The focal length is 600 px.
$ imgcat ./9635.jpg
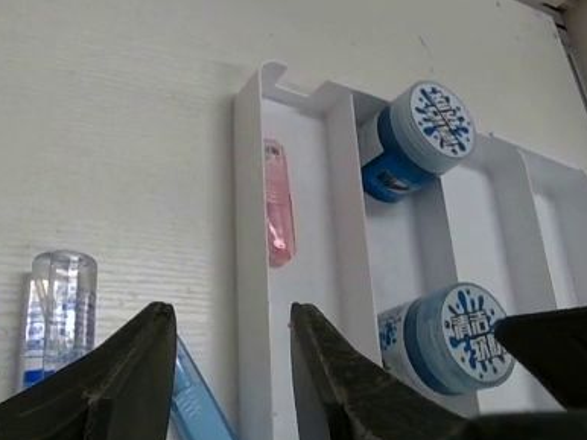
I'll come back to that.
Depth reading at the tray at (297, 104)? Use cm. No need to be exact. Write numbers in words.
forty-five centimetres

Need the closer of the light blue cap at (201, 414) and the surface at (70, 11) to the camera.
the light blue cap at (201, 414)

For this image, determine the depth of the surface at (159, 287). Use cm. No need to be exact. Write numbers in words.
thirty-four centimetres

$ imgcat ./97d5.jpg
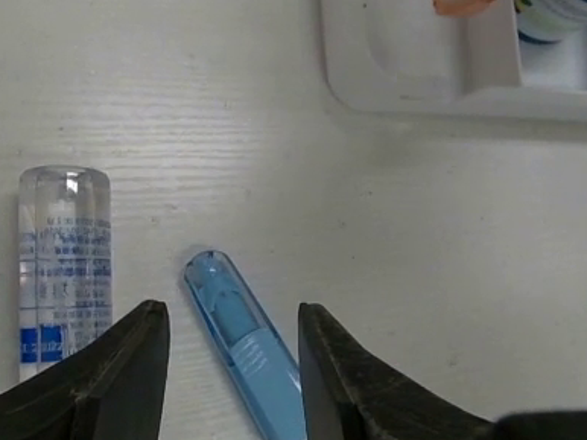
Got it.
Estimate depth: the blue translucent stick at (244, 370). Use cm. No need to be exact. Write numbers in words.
twenty-three centimetres

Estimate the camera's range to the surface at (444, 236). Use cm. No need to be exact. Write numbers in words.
twenty-nine centimetres

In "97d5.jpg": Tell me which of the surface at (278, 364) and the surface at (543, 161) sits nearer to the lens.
the surface at (278, 364)

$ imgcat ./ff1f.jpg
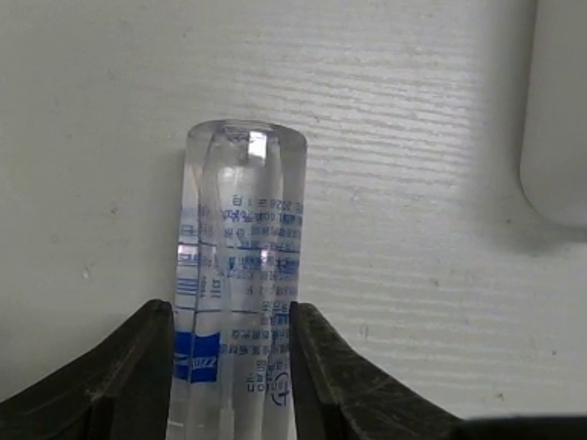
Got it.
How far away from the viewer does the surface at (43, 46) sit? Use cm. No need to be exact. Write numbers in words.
seventeen centimetres

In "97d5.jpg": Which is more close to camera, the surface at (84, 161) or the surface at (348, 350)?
the surface at (348, 350)

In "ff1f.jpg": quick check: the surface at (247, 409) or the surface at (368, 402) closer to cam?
the surface at (368, 402)

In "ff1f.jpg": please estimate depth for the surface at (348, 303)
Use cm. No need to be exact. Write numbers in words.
seventeen centimetres

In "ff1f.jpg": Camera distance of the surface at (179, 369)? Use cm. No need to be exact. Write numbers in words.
fourteen centimetres

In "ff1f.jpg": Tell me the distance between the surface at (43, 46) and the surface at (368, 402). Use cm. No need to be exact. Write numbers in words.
fourteen centimetres

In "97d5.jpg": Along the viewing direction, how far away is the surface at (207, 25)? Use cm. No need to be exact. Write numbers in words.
twenty-six centimetres

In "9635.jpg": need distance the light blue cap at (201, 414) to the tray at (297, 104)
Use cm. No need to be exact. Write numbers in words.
twenty-five centimetres

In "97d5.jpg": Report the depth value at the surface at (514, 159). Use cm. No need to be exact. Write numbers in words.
thirty-one centimetres

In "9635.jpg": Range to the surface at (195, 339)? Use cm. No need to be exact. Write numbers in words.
thirty-four centimetres

